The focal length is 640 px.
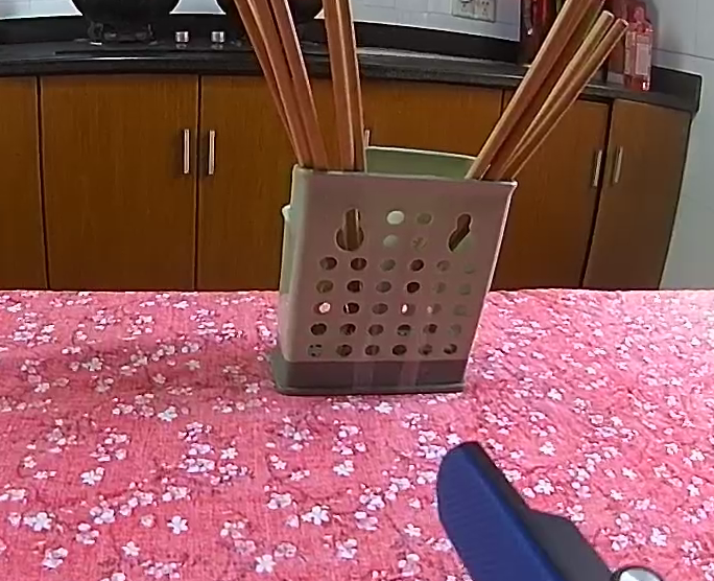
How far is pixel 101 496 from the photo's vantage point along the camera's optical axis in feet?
0.889

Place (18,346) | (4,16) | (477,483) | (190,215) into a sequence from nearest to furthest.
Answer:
(477,483) → (18,346) → (190,215) → (4,16)

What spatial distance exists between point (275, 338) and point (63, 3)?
1.691 metres

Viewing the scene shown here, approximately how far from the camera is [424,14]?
198.8cm

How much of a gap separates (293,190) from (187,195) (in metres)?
1.178

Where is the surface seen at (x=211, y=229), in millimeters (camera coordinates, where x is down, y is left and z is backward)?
(-146, 345, -1496)

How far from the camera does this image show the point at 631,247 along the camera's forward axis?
190.0 centimetres

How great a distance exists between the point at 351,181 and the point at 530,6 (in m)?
1.960

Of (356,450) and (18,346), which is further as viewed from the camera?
(18,346)

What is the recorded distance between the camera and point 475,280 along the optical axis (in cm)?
38.3

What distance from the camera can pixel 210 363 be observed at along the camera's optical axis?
15.63 inches

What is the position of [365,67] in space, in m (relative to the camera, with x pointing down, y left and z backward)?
(-0.516, -0.038, -1.448)

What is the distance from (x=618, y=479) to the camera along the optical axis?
1.117 feet

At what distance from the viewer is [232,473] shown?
30.5 centimetres

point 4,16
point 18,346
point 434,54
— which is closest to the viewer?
point 18,346

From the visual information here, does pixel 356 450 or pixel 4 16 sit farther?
pixel 4 16

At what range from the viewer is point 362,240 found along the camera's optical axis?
0.352 meters

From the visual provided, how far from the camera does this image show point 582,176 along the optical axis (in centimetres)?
174.2

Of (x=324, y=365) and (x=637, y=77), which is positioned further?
(x=637, y=77)

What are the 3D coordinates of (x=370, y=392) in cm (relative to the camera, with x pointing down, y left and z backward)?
(6.3, -0.9, -39.7)

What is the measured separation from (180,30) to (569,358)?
56.98 inches

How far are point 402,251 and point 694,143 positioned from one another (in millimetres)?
1852

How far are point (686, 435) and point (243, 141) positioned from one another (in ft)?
4.046
